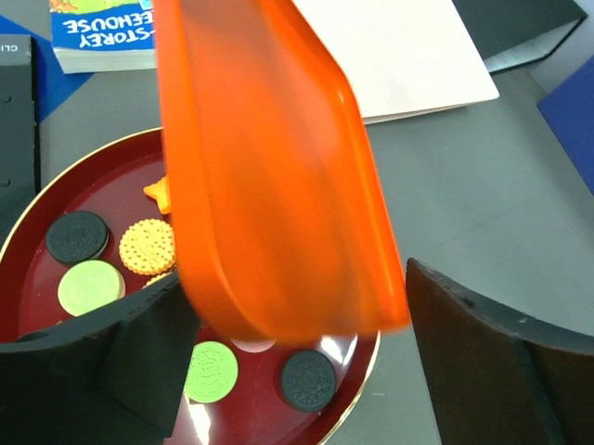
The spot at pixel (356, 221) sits 8 inches from the camera.
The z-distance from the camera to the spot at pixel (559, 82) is 19 inches.
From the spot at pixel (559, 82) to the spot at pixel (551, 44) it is 2 inches.
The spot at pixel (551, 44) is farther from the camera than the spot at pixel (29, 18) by 4 inches.
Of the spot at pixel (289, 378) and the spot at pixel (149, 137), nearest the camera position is the spot at pixel (289, 378).
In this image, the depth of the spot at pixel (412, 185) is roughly 16 inches.
